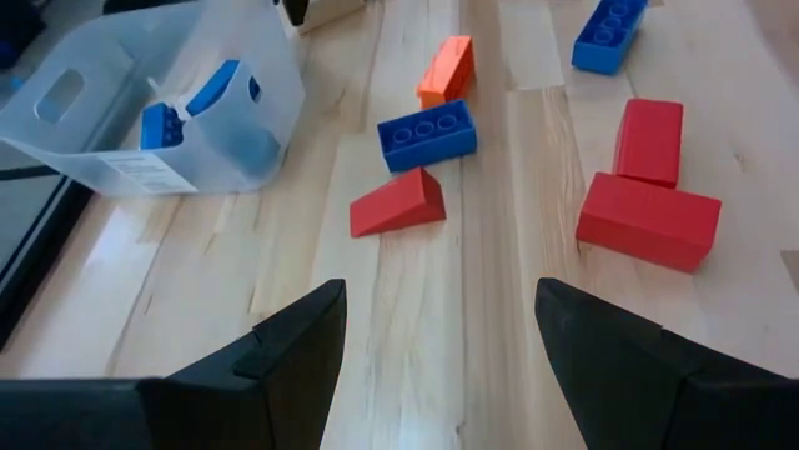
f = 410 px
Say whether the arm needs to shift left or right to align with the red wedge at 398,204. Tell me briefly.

Compared with the jaws, the red wedge at 398,204 is off to the left.

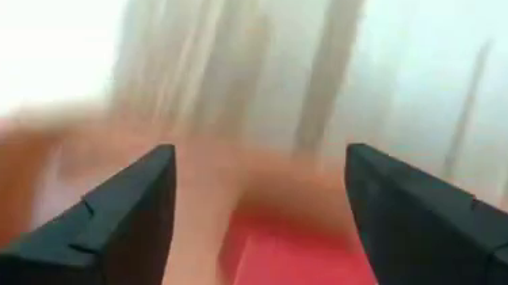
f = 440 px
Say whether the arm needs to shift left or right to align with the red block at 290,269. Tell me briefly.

Compared with the jaws, the red block at 290,269 is off to the right.

